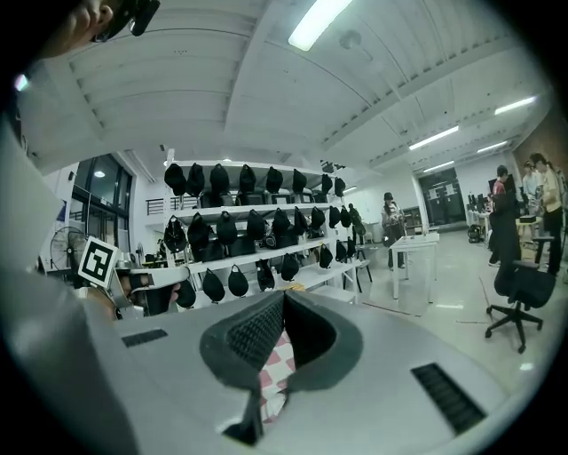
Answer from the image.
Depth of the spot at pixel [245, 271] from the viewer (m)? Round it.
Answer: About 3.11 m
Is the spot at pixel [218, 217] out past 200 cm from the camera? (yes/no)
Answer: No
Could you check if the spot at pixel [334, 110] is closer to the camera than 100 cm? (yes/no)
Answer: No
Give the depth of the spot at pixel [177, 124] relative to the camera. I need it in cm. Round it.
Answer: About 131 cm
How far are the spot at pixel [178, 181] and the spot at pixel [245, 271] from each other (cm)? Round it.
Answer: About 271 cm
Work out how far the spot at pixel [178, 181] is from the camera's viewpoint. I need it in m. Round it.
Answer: About 0.81 m
